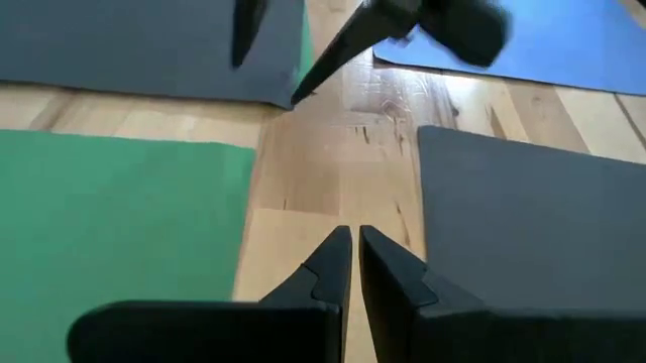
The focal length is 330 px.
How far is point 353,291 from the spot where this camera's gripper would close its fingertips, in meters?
0.050

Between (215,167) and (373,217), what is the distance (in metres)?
0.090

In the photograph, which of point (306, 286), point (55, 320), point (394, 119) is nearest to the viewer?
point (306, 286)

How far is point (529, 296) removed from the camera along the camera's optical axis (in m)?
0.158

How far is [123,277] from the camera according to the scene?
0.140 metres

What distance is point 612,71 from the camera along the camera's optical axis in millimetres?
293

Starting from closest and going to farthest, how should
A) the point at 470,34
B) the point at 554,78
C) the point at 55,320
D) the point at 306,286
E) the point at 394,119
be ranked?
the point at 306,286, the point at 55,320, the point at 470,34, the point at 394,119, the point at 554,78

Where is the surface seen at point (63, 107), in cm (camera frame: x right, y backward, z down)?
(-15.6, -19.2, -4.6)

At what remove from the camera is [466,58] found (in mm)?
167

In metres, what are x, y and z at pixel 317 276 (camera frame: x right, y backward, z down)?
(-0.002, -0.068, 0.019)

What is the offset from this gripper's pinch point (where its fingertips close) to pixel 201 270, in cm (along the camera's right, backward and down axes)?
(-6.6, -3.7, 2.0)

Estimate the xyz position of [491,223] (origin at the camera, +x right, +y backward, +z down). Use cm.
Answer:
(9.2, -18.1, 2.2)

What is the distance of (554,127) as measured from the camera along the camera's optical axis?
0.237 m

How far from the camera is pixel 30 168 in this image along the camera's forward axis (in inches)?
6.50

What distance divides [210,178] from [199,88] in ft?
0.247

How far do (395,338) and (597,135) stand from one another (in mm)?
260

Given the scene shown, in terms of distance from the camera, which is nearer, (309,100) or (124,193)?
(124,193)

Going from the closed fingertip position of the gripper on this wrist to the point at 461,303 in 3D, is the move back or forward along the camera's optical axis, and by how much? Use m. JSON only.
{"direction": "back", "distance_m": 0.051}

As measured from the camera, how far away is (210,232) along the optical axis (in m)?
0.157

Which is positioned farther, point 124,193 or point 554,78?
point 554,78

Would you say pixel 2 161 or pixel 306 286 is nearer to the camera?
pixel 306 286

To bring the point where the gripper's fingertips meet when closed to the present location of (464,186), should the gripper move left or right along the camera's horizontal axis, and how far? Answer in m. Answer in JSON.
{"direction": "right", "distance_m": 0.072}

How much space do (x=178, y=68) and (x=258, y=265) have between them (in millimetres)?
156

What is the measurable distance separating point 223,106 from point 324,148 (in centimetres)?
7.1

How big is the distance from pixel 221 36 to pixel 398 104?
14.5 cm

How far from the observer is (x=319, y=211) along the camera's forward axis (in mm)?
172

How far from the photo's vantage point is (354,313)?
0.144 metres
